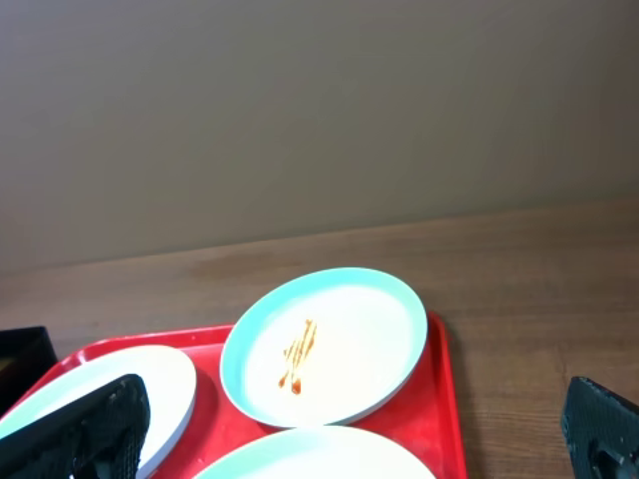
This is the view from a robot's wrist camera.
Find the depth of the surface at x=316, y=129. Give it in millimeters. Just the number.
598

What depth does the camera see the surface at x=561, y=84 at? Give it in millimeters. Just the number.
501

How far away from the viewer does the surface at x=617, y=147 sit? Give it in millimeters. Just the number.
516

please estimate depth for the surface at x=272, y=119
Give it in millimeters. Just the number.
605

Camera-to-surface at x=369, y=274 range? Give it in millimeters. Just the number.
440

Find the depth of the surface at x=530, y=59. Give it in millimeters. Just the number.
496

i need the depth for the surface at x=111, y=280
Give it in millimeters. Just the number.
707

